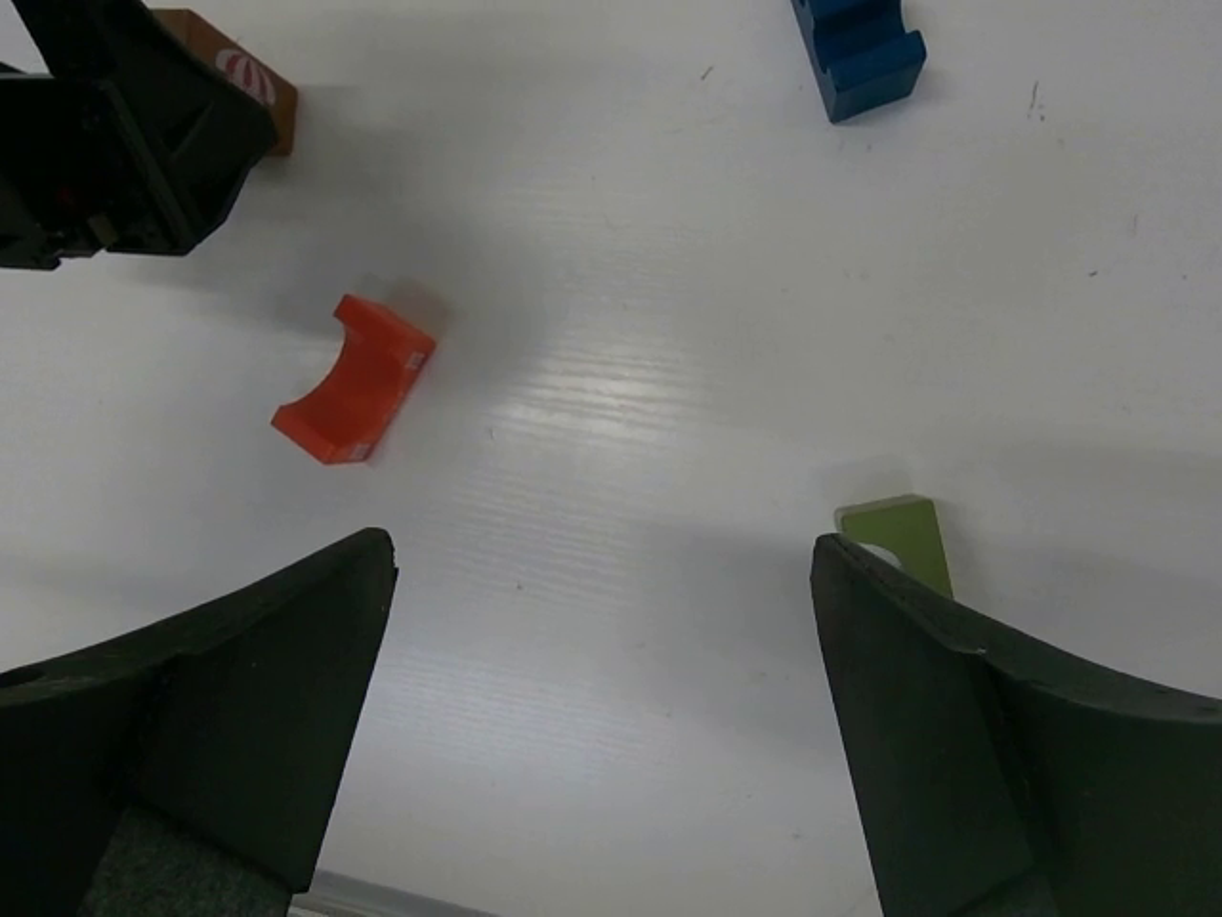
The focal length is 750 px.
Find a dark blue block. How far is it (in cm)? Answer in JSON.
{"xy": [867, 62], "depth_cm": 24.6}
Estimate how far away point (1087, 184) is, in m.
0.26
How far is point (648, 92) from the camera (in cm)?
28.6
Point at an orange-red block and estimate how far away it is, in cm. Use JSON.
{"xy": [346, 415], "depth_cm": 29.6}
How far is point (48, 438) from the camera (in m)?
0.34
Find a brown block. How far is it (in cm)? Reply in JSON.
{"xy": [231, 56], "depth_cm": 27.6}
